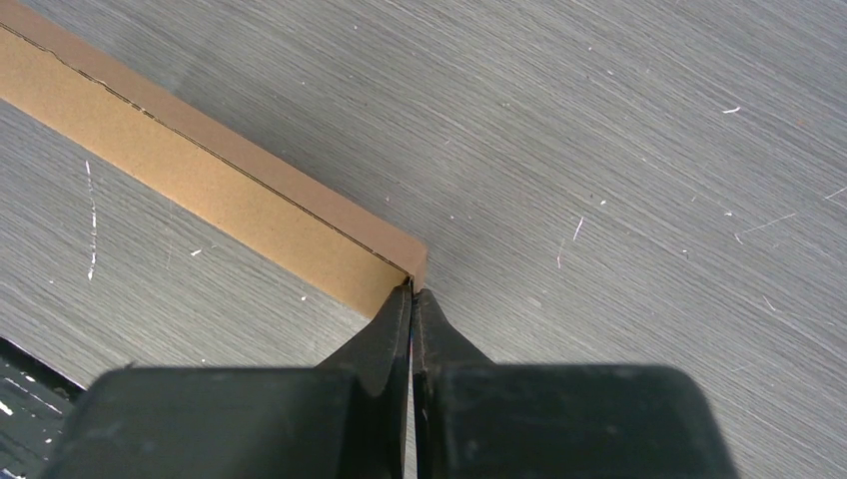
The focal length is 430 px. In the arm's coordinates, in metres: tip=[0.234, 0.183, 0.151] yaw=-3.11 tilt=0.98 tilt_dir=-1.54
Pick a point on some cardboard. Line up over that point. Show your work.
Cardboard: pixel (304, 227)
Going straight down, the gripper lands at: (412, 293)
Offset right in the image: about -0.036 m
Offset up in the image: about 0.024 m
Image right, in the arm's axes = (cos(yaw), sin(yaw)) = (cos(-3.11), sin(-3.11)) = (-1.000, -0.032)
Image up, in the arm's axes = (-sin(yaw), cos(yaw)) = (0.032, -1.000)
Move = offset right * image right + offset up * image up = -0.036 * (-1.000, -0.032) + 0.024 * (0.032, -1.000) = (0.037, -0.023) m
New position = tip + move = (0.234, 0.183) + (0.037, -0.023) = (0.271, 0.160) m
Length of the move = sqrt(0.037^2 + (-0.023)^2) = 0.044 m
Lined up already (within 0.02 m)? 0.044 >= 0.02, so no
